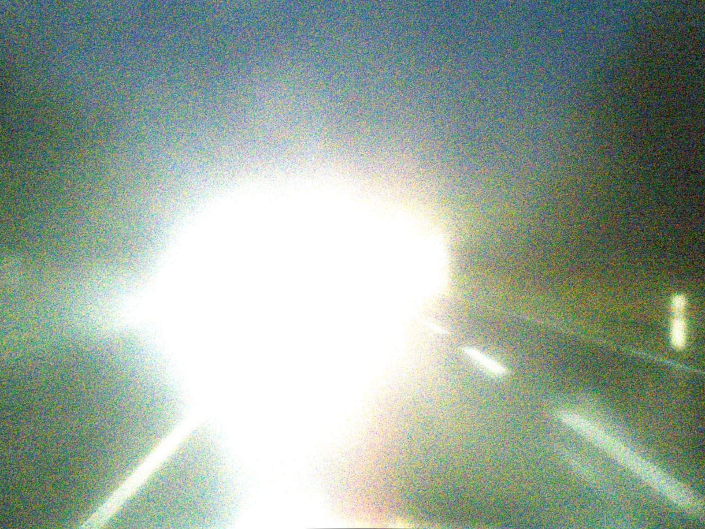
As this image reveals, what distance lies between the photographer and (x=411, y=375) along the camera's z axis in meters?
9.93

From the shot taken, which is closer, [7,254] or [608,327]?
[608,327]

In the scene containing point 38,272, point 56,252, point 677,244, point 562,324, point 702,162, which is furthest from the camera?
point 56,252

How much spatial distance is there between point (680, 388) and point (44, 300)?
2670cm

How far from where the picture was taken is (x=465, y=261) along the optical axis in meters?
56.8

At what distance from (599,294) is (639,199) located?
3.86 metres

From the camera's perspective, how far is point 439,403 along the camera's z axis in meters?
7.92

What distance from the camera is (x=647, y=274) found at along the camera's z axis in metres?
24.9

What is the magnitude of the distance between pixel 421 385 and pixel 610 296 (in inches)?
786

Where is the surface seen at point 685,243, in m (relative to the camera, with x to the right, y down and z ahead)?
(10.88, -0.66, 23.08)

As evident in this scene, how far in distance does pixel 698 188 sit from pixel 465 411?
18.1m

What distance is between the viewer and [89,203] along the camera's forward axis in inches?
1576

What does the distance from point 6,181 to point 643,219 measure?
25993mm

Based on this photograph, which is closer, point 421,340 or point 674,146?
point 674,146

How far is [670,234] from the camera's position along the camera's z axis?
88.8 feet

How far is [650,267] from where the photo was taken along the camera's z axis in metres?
27.2

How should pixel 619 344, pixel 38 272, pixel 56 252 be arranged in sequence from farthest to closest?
pixel 56 252 > pixel 38 272 > pixel 619 344

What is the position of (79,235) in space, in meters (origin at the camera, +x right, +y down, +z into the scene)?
(-14.46, -1.46, 37.84)

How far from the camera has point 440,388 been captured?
8.69 metres

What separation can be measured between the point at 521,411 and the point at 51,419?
4967mm

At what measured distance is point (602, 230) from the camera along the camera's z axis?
28.7 m

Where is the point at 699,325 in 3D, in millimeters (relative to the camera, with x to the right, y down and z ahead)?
(9209, 1532, 18759)

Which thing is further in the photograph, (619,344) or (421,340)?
(421,340)
